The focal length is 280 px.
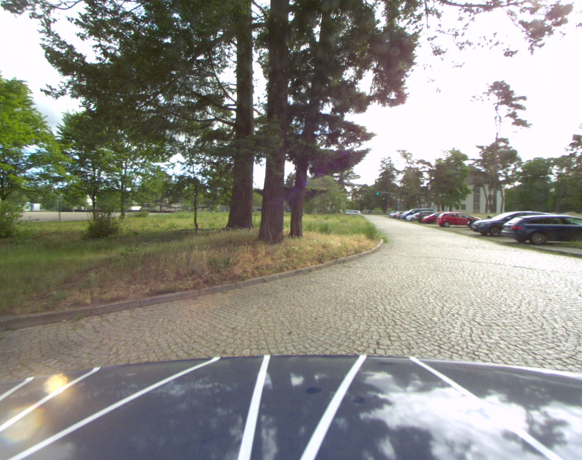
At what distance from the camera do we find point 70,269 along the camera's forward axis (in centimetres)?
644

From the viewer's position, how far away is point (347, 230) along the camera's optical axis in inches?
724

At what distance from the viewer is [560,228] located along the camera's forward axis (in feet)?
48.3

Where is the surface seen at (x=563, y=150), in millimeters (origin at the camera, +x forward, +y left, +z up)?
(79320, -70347, 20950)

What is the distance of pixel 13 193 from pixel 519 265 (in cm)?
2691

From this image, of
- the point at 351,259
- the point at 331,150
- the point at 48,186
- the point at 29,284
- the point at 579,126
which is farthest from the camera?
the point at 579,126

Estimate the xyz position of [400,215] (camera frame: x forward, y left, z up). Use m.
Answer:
(56.35, -20.62, 2.92)

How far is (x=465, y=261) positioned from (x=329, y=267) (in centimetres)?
502

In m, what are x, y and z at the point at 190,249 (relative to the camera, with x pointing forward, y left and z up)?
(8.58, 3.15, -0.59)

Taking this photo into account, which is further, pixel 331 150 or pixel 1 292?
pixel 331 150

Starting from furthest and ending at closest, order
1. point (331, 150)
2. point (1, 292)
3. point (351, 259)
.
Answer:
point (331, 150)
point (351, 259)
point (1, 292)

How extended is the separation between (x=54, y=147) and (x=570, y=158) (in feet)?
357

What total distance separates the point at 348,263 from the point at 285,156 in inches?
155

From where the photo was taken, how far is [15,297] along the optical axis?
15.1 feet

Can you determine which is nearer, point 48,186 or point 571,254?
point 571,254

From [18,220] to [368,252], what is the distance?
14.2 meters

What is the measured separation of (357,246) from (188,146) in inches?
342

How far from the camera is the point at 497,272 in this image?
8.33 meters

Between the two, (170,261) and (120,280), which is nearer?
(120,280)

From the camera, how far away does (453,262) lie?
990cm

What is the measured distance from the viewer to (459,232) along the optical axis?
24.1 meters

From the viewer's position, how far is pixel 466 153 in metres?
76.2

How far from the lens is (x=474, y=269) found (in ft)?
28.7
